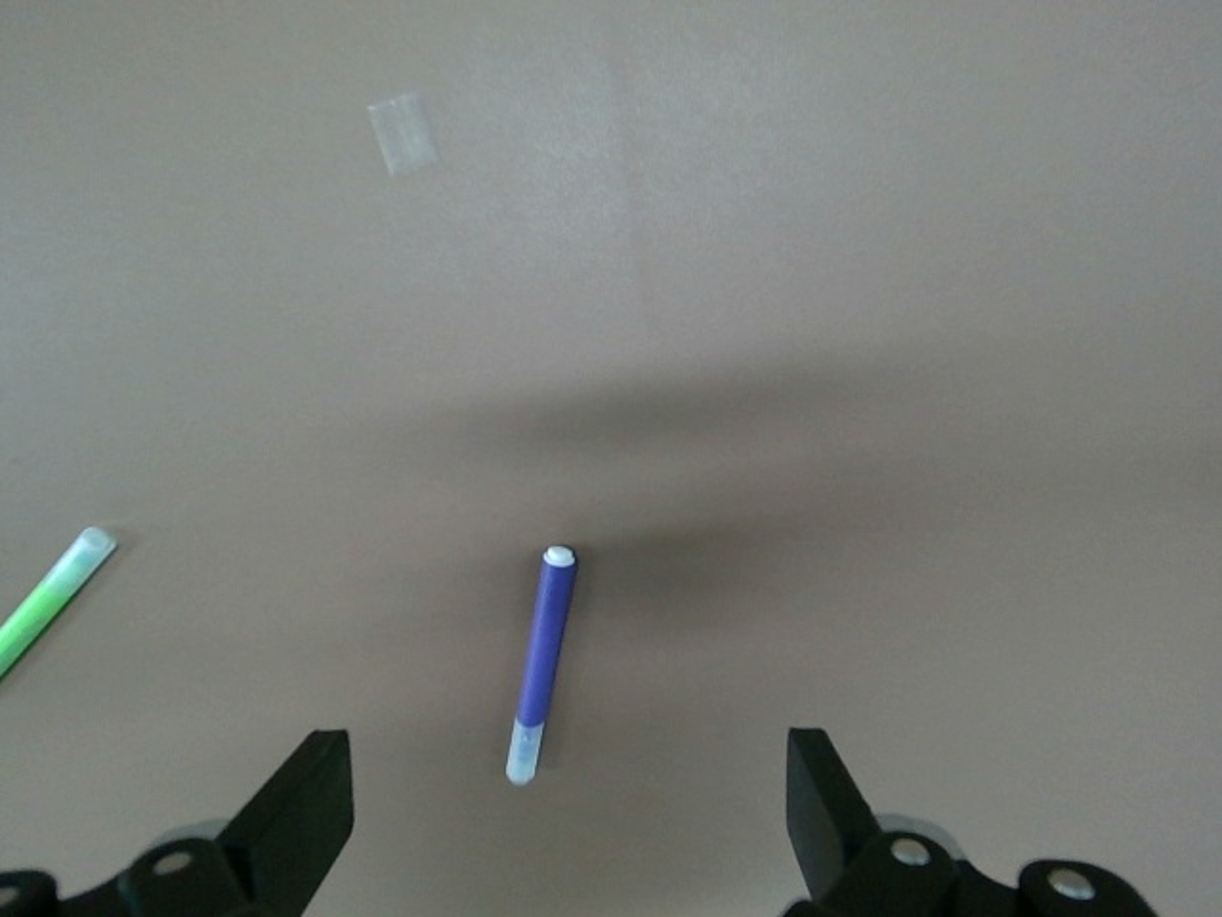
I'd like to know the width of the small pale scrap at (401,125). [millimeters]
24mm.
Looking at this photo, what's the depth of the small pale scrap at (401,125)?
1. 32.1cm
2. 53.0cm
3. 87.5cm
1
